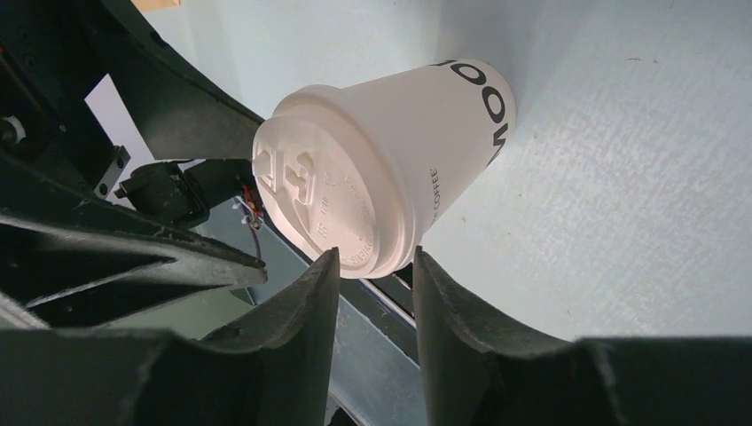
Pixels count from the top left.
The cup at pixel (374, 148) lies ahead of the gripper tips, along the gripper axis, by 0.9 inches.
